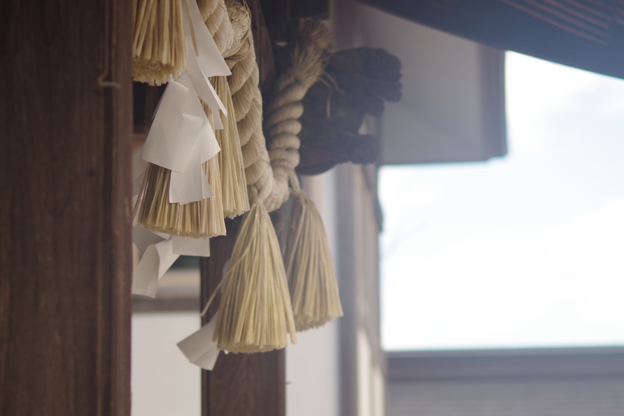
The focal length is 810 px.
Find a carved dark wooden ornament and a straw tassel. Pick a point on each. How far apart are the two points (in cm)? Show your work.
Carved dark wooden ornament: at (346, 108), depth ≈ 211.5 cm
Straw tassel: at (255, 290), depth ≈ 156.8 cm
Difference in the image plane ≈ 46.2 cm
Depth difference = 211.5 − 156.8 = 54.7 cm
Total distance = √(difference in the image plane² + depth difference²) = √(46.2² + 54.7²) = 71.6 cm
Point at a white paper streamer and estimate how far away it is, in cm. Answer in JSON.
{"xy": [172, 130], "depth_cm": 128.4}
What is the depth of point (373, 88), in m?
2.130
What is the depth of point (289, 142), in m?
1.842
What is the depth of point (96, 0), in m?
1.125
